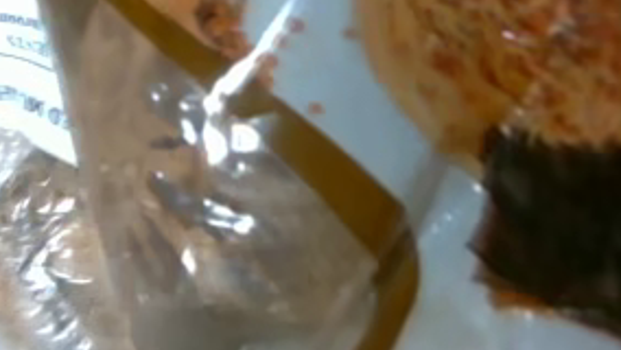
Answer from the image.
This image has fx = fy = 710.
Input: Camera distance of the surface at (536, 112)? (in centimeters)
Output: 8.3
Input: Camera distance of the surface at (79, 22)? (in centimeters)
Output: 8.5
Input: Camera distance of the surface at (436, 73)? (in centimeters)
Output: 8.4
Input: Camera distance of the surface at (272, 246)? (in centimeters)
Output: 8.4
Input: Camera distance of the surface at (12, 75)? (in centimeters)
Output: 9.2
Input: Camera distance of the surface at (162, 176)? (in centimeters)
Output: 8.6
